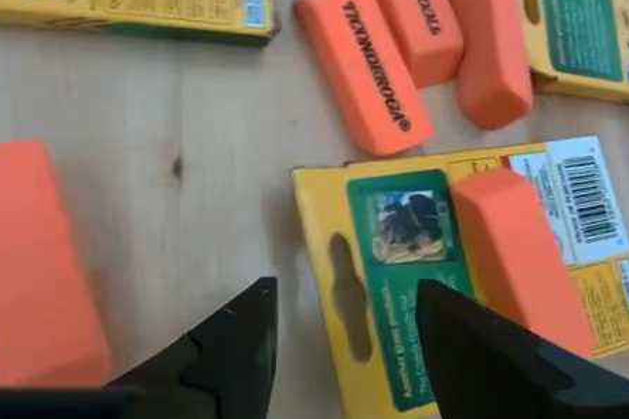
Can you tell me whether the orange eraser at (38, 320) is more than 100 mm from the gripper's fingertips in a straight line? no
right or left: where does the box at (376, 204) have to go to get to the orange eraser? left
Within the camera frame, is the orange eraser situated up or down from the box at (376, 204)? down
